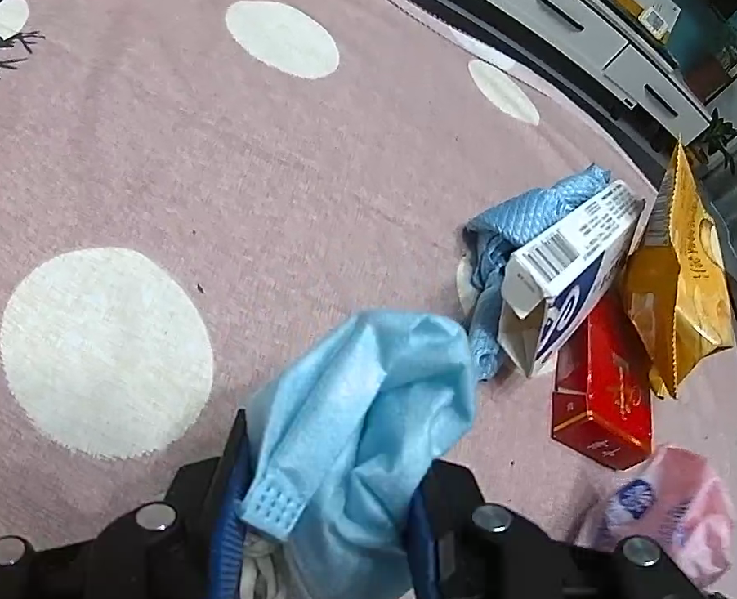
Tell me how far into the scene pixel (181, 561) sits, measured from the camera. Give it in millimeters. Tell me briefly. In camera coordinates, pixel (181, 561) has a depth of 66 millimetres.
Report the depth value at pixel (380, 265). Give it in millimeters. Tell me briefly. The camera sees pixel (380, 265) at a depth of 208 millimetres.
Find the distance between pixel (380, 265) and pixel (136, 458). Give it in millimeters. Tell me briefly. Taking depth into account, pixel (380, 265) and pixel (136, 458) are 122 millimetres apart.
Quick one: depth of pixel (149, 12) (millimeters)? Tell me briefly. From the lens, pixel (149, 12) is about 214 millimetres away.
Say the depth of pixel (136, 458). Give it in millimeters. Tell me briefly. Pixel (136, 458) is at a depth of 128 millimetres.
